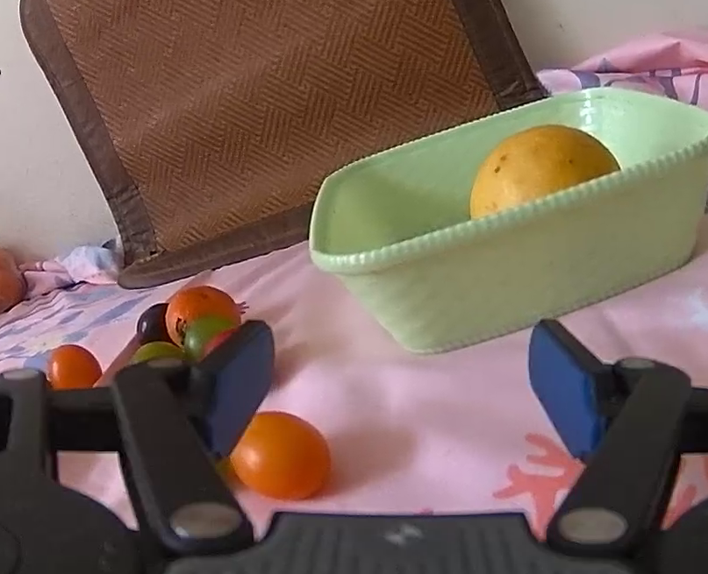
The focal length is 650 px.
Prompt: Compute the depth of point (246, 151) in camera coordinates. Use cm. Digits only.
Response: 53.8

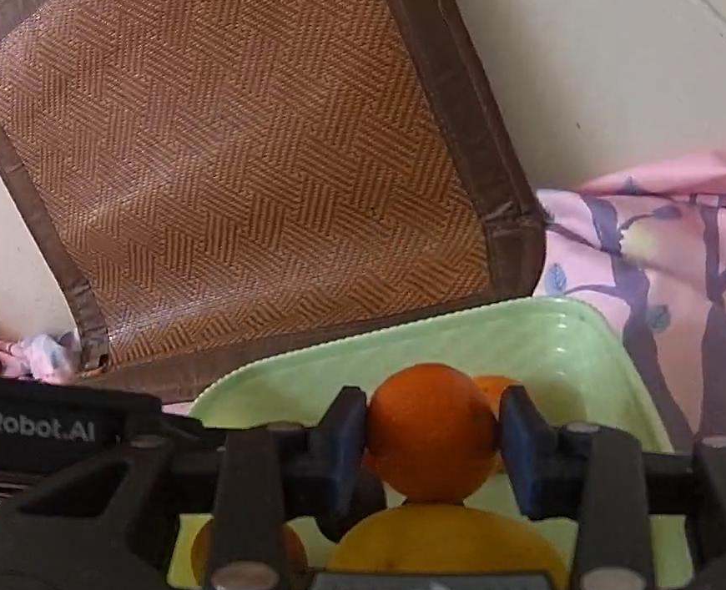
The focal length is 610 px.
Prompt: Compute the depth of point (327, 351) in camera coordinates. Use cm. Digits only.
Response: 26.7

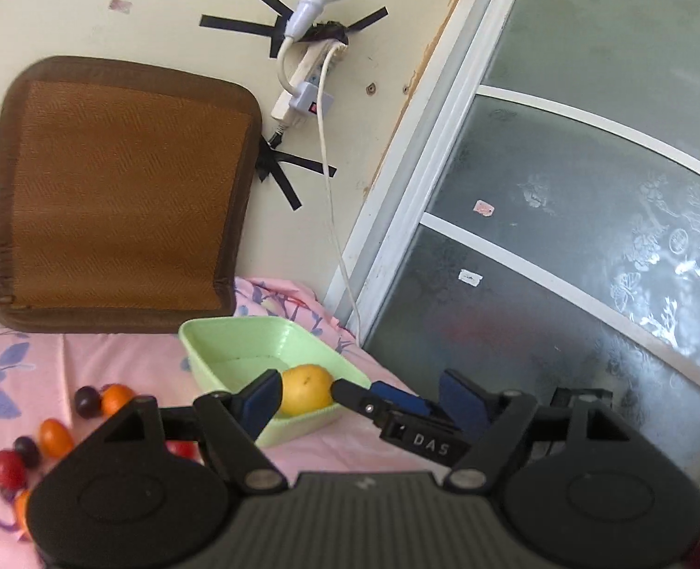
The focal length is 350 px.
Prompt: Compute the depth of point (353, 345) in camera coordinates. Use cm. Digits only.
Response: 57.8

